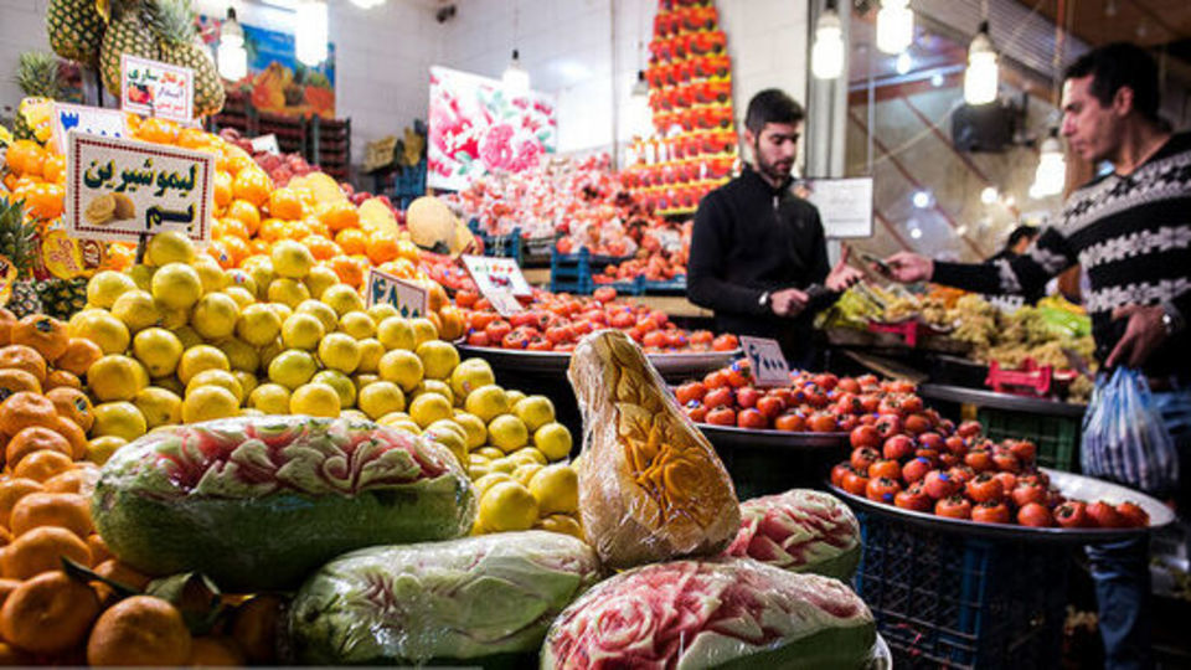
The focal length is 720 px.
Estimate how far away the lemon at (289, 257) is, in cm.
192.5
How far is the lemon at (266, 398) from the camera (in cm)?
152.3
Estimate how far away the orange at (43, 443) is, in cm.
110.0
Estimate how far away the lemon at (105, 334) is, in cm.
147.2
